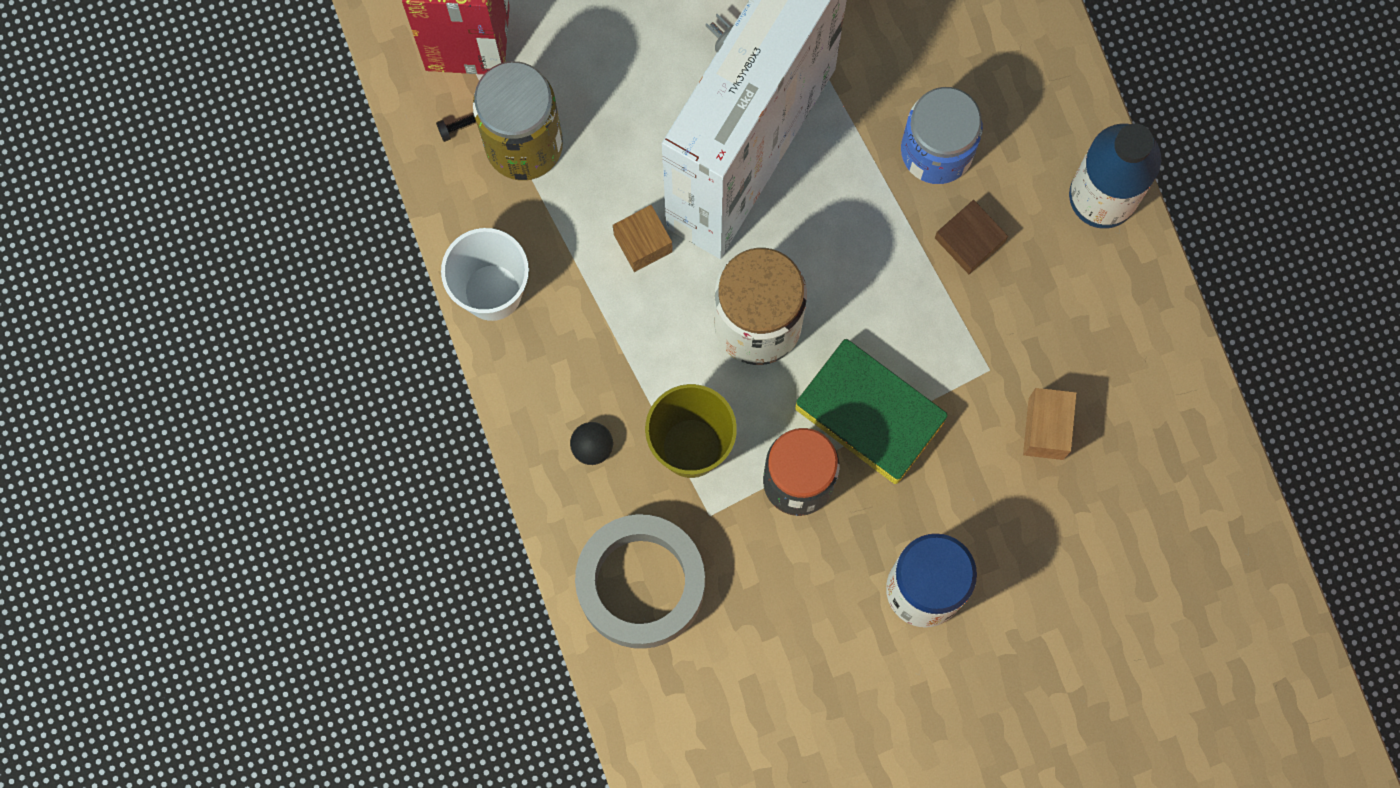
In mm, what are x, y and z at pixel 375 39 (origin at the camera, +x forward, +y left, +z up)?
(2364, 289, 316)

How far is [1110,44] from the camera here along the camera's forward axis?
3.34 meters

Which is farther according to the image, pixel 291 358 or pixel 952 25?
pixel 291 358

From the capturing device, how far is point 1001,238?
2305 mm

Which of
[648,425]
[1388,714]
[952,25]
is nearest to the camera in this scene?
[648,425]

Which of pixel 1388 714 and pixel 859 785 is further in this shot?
pixel 1388 714

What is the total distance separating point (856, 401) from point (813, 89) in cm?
27.2

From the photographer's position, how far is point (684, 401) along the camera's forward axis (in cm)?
224.3

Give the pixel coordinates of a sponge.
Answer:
(870, 411)

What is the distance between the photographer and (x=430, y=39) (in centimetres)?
226.6

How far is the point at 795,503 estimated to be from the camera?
2.21 m

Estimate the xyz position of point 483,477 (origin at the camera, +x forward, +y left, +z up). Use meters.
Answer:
(3.244, 0.264, -0.102)

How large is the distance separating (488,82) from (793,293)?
1.014 feet

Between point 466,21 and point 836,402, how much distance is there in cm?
44.8

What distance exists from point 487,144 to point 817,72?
28.7 centimetres

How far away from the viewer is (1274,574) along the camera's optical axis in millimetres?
2277

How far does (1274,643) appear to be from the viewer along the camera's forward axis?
2.27m

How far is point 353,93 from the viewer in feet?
10.93
